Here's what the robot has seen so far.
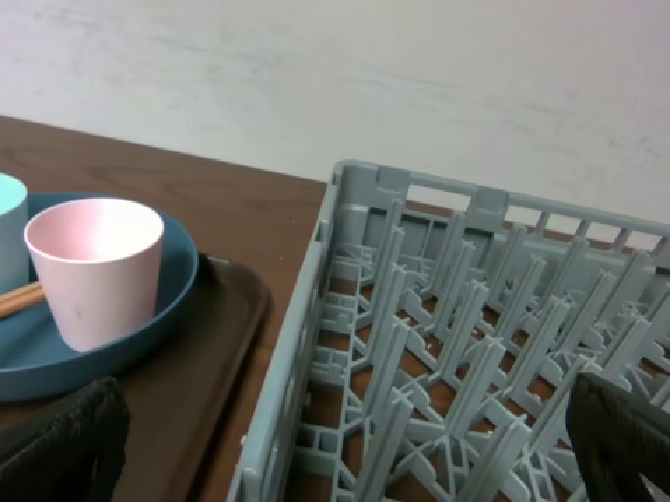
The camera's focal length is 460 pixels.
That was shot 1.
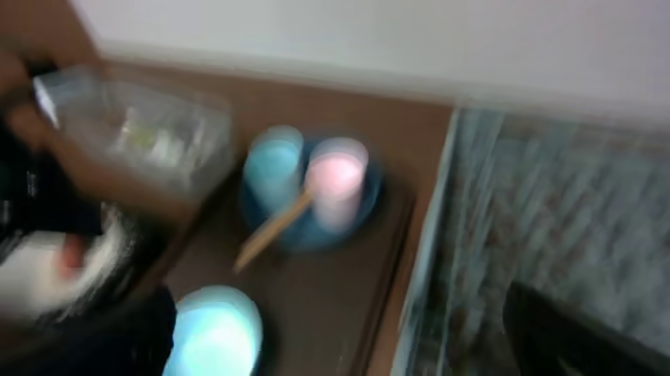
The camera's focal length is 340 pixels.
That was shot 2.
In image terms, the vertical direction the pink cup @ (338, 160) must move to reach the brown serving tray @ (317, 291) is down.
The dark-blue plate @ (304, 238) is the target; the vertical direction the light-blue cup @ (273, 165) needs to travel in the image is down.
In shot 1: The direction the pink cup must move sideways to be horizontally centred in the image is right.
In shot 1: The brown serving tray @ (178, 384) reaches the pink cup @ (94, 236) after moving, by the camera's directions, 0.062 m to the left, 0.095 m up and 0.014 m forward.
